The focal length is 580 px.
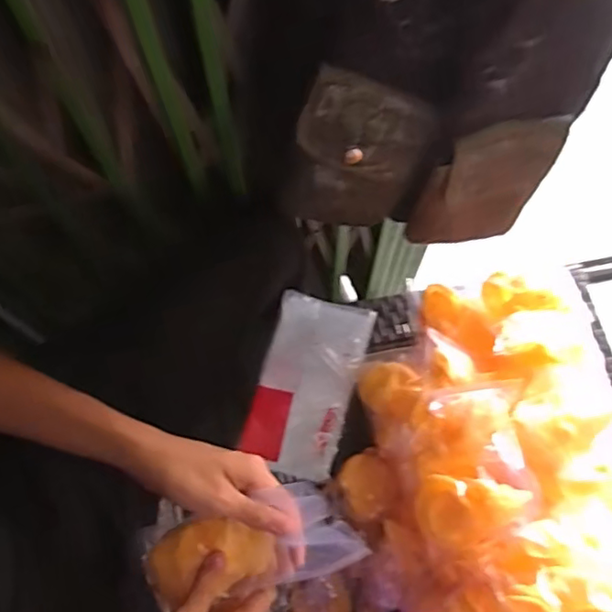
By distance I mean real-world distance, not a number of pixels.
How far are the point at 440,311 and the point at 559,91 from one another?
0.771 ft

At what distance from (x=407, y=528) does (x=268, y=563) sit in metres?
0.178

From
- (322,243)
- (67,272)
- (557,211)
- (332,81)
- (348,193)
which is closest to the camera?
(332,81)

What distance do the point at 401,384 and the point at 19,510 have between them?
0.374m

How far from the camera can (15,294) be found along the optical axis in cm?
81.2

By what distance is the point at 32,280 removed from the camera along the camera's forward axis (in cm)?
81.3

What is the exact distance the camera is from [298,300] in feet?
2.307

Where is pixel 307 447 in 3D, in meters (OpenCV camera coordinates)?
(0.002, 0.160, 0.634)

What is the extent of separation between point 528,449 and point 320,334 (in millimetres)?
264

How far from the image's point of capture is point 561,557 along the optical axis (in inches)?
18.55

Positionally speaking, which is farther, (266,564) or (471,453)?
(471,453)

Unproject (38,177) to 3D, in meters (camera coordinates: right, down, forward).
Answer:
(-0.279, -0.130, 0.631)

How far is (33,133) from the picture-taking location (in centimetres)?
59.8

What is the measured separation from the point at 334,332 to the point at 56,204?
0.341m

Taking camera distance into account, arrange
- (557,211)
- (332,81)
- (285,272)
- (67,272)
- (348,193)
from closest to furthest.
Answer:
(332,81) < (348,193) < (285,272) < (67,272) < (557,211)

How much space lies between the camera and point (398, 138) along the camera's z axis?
20.38 inches

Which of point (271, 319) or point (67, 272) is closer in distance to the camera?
point (271, 319)

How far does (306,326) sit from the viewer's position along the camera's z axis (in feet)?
2.238

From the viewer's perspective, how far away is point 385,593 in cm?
51.9

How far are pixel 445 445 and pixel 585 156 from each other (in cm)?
91.5

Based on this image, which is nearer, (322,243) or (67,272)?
(67,272)

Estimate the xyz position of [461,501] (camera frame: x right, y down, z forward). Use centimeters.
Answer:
(13.3, 16.7, 47.6)

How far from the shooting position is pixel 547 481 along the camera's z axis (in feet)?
1.676
